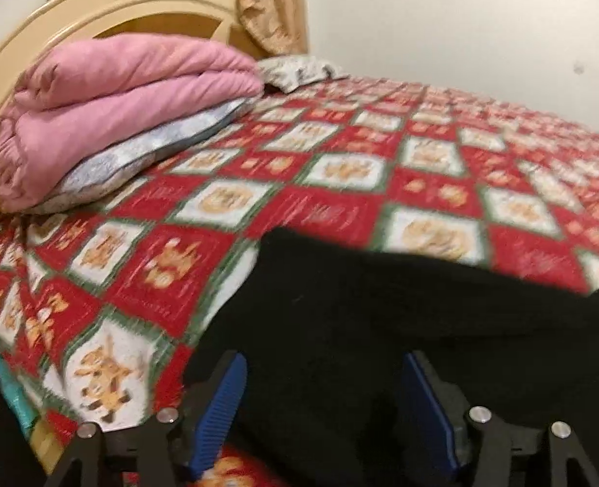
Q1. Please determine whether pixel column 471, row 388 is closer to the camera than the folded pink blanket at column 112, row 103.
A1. yes

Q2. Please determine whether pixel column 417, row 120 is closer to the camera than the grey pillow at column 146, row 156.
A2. no

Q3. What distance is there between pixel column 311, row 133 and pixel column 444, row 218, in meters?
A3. about 0.285 meters

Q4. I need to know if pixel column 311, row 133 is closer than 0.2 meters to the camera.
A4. no

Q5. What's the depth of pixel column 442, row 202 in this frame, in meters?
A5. about 0.259 meters

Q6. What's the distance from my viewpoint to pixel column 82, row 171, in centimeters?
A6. about 29.2 centimeters

